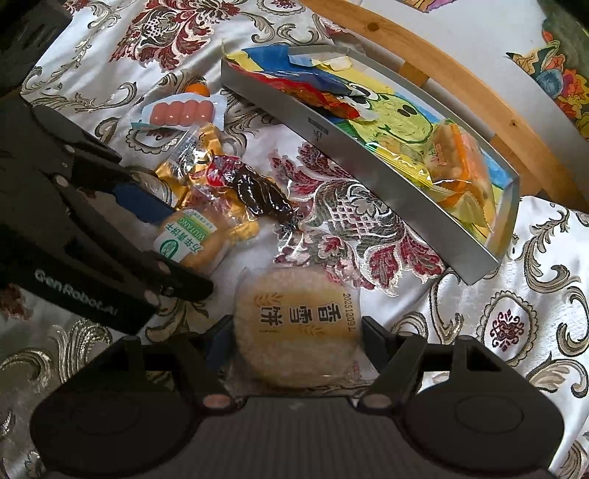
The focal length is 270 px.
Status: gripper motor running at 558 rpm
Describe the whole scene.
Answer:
A black gripper is at a round, pale item in clear wrapping on a white cloth with ornate red and grey patterns. More wrapped snacks lie on the cloth to the left, and a silver-edged tray with a colourful cartoon base holds several others. A curved wooden rail runs behind the table.
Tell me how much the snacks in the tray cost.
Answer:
Can't tell from the photo.
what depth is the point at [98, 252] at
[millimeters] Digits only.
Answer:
74
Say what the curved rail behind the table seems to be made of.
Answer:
It seems to be made of wood.
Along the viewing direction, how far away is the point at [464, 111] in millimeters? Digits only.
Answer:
330
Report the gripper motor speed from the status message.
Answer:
The gripper motor is running at 558 rpm.
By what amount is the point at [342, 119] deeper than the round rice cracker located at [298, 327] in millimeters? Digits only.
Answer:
138
